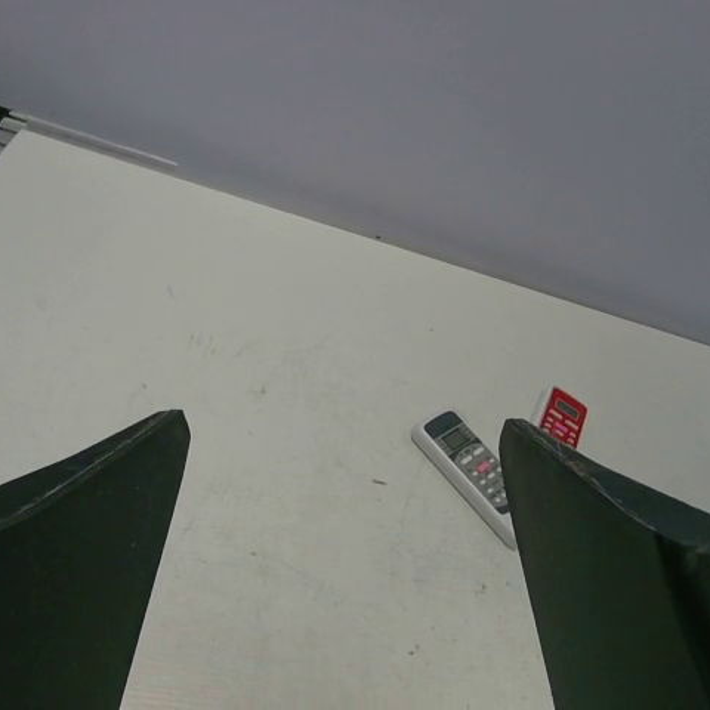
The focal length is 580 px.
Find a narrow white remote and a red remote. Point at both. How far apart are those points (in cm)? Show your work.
Narrow white remote: pixel (471, 466), depth: about 50.1 cm
Red remote: pixel (565, 414), depth: about 60.1 cm
Difference across the image: about 12.3 cm
Depth difference = 60.1 - 50.1 = 10.0 cm
Total distance = sqrt(difference across the image^2 + depth difference^2) = sqrt(12.3^2 + 10.0^2) = 15.9 cm
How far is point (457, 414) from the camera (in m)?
0.56
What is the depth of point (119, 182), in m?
0.60
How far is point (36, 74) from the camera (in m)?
0.60
